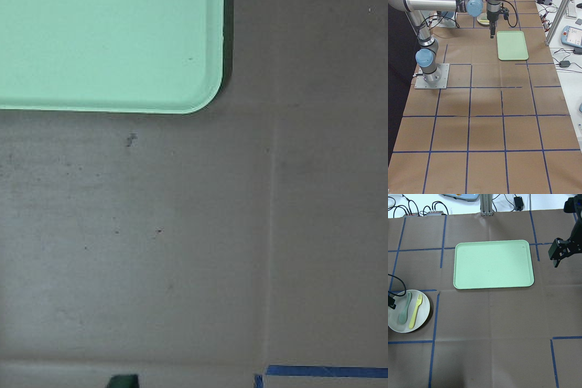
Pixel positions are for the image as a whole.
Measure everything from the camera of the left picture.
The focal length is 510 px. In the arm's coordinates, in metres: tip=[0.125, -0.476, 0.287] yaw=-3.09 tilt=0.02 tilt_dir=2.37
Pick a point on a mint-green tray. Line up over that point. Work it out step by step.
Mint-green tray: pixel (55, 23)
Going straight down, the gripper lands at: (267, 229)
Error right in the picture ≈ -0.167 m
Error up in the picture ≈ 0.174 m
Picture right, in the arm's axes = (cos(yaw), sin(yaw)) = (cos(-3.09), sin(-3.09)) = (-0.999, -0.052)
Picture up, in the arm's axes = (-sin(yaw), cos(yaw)) = (0.052, -0.999)
Move = error right · picture right + error up · picture up = -0.167 · (-0.999, -0.052) + 0.174 · (0.052, -0.999) = (0.176, -0.165) m
Goal = tip + move = (0.125, -0.476) + (0.176, -0.165) = (0.301, -0.641) m
Length of the move = √(0.176² + (-0.165)²) = 0.241 m
Lined up before moving (within 0.02 m)? 0.241 ≥ 0.02, so no
